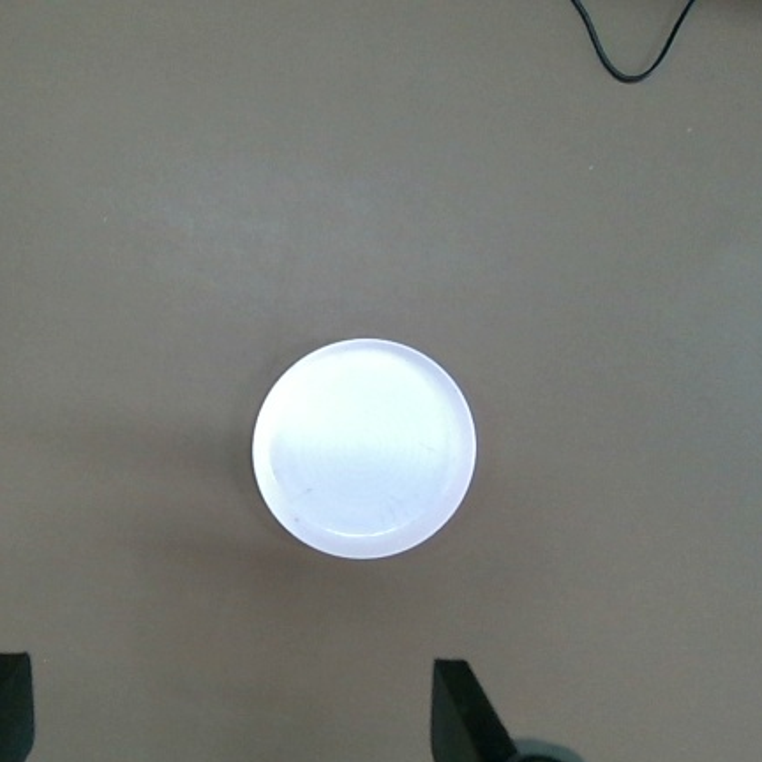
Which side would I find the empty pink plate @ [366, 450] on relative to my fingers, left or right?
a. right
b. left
a. right
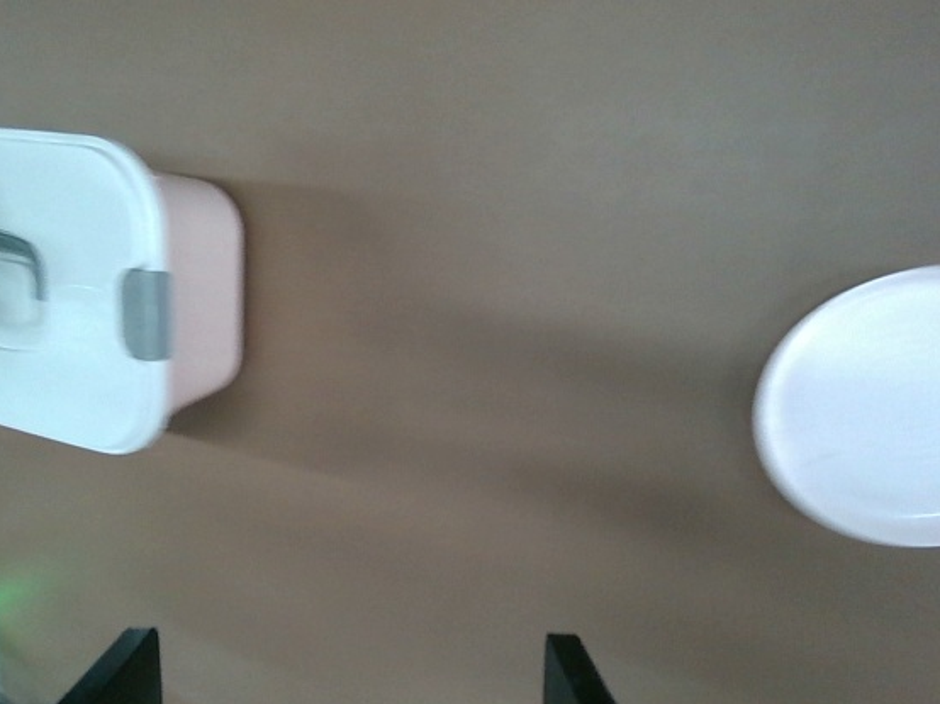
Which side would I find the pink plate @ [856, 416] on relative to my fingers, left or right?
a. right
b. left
a. right
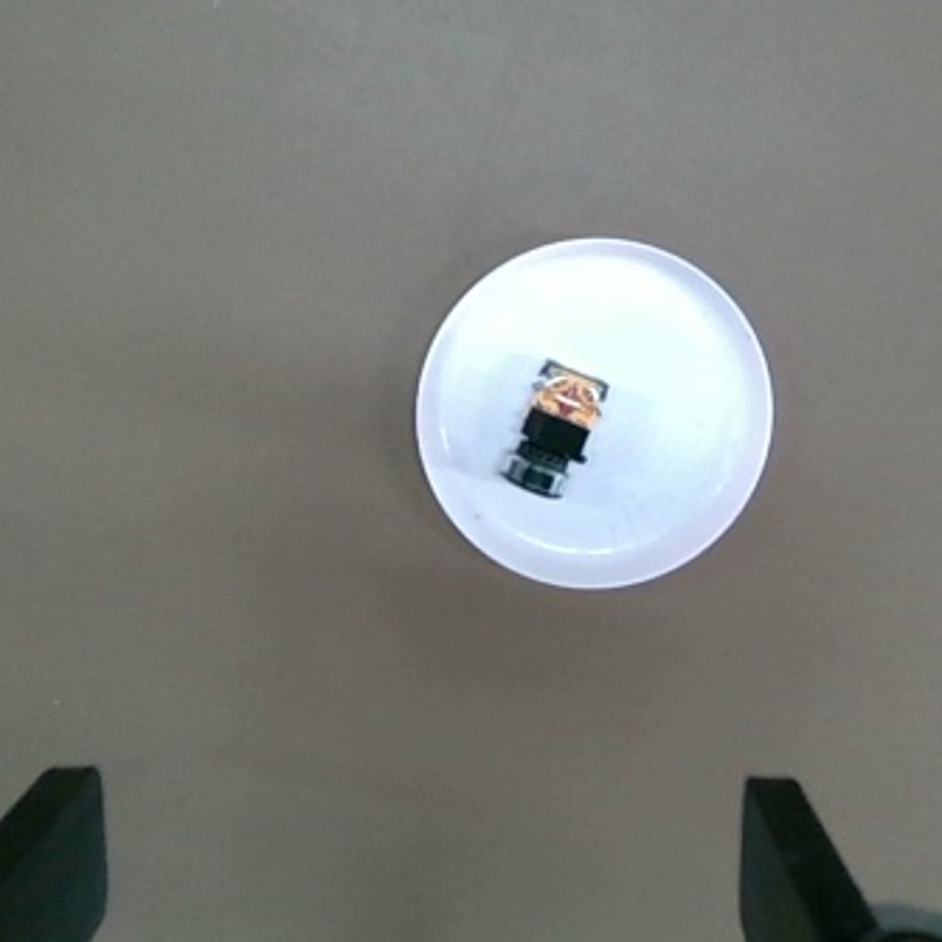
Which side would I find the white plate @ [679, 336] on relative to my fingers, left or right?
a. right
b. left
a. right
